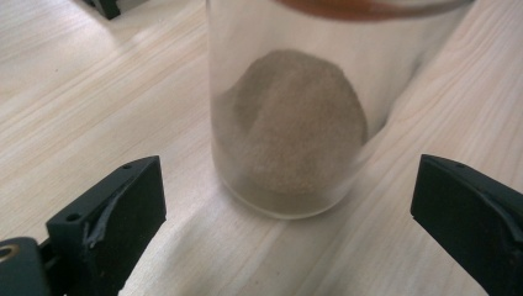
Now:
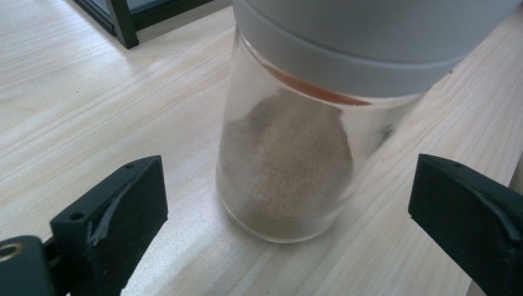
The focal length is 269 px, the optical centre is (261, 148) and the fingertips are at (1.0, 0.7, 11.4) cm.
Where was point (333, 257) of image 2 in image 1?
[349, 230]
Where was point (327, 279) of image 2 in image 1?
[343, 255]
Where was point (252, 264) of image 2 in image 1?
[259, 243]
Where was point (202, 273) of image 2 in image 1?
[205, 256]
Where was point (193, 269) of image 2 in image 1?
[194, 253]
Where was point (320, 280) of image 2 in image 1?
[335, 257]
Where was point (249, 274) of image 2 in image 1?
[257, 254]
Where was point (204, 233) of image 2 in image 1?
[204, 213]
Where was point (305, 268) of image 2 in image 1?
[317, 244]
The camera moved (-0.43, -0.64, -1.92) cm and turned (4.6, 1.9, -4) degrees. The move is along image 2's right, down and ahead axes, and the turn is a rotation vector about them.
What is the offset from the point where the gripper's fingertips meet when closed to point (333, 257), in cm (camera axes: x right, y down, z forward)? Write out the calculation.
Match in image 1: (349, 230)
Lens distortion: small
Without the rotation = (349, 230) rotated by (-4.6, -1.9, 4) degrees = (335, 259)
Shift in x = 335 − 333 = 2 px, too small to triangulate
Depth by eye ≈ 16.6 cm
Right of the camera = (x − centre x) × depth ÷ focal length = (333 − 261) × 16.6 ÷ 269 = 4.4 cm
Down from the camera = (y − centre y) × depth ÷ focal length = (257 − 148) × 16.6 ÷ 269 = 6.7 cm
Offset = (right, down, depth) − fingertips = (4.4, 6.7, 16.6) − (1.0, 0.7, 11.4) = (3.4, 6.0, 5.2) cm
If I closed now, would that point be between the fingertips? no
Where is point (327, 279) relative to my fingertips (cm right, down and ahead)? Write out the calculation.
Match in image 1: (343, 255)
Lens distortion: small
Without the rotation = (343, 255) rotated by (-4.6, -1.9, 4) degrees = (328, 285)
Shift in y = 285 − 279 = 6 px, too small to triangulate
Depth by eye ≈ 15.9 cm
Right of the camera = (x − centre x) × depth ÷ focal length = (327 − 261) × 15.9 ÷ 269 = 3.9 cm
Down from the camera = (y − centre y) × depth ÷ focal length = (279 − 148) × 15.9 ÷ 269 = 7.7 cm
Offset = (right, down, depth) − fingertips = (3.9, 7.7, 15.9) − (1.0, 0.7, 11.4) = (2.9, 7.0, 4.5) cm
If I closed now, would that point be between the fingertips? no
